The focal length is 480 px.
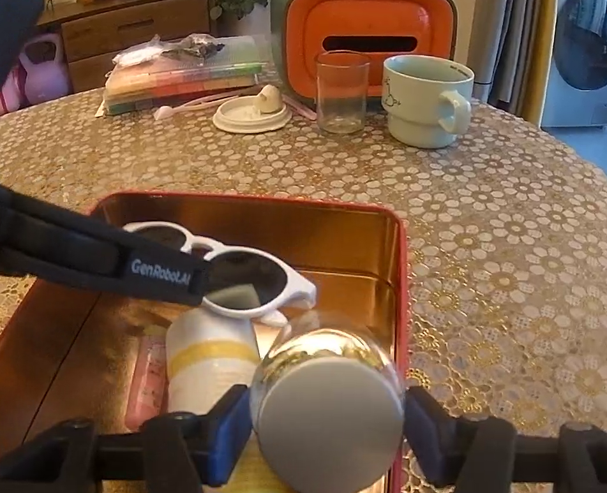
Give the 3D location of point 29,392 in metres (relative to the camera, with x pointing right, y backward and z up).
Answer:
(-0.141, -0.206, -0.071)

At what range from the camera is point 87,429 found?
0.270 ft

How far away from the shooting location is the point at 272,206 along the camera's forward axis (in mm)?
269

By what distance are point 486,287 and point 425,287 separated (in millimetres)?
42

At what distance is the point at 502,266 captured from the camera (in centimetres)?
31.4

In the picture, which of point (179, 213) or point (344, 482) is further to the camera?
point (179, 213)

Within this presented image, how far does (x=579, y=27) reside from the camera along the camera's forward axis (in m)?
1.457

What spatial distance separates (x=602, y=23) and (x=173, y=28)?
162.9cm

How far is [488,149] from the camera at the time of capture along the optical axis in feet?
1.486

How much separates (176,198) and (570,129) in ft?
6.519

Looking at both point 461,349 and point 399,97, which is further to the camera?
point 399,97

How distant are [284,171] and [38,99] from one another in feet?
4.802

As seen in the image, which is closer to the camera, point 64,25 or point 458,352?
point 458,352

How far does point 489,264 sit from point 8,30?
12.16 inches

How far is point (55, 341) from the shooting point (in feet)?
0.764

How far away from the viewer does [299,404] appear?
0.377 ft

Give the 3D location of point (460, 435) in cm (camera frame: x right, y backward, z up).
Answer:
(3.2, -8.8, -3.8)

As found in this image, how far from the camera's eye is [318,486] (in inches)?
4.41

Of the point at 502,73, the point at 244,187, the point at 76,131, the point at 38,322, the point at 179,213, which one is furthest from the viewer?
the point at 502,73

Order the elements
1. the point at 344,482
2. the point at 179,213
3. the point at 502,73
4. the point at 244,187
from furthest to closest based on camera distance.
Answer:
the point at 502,73, the point at 244,187, the point at 179,213, the point at 344,482

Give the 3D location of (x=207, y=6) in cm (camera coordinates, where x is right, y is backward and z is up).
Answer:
(-33.2, -145.2, 82.2)

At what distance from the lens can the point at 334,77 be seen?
42.7cm

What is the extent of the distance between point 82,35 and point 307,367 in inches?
64.40
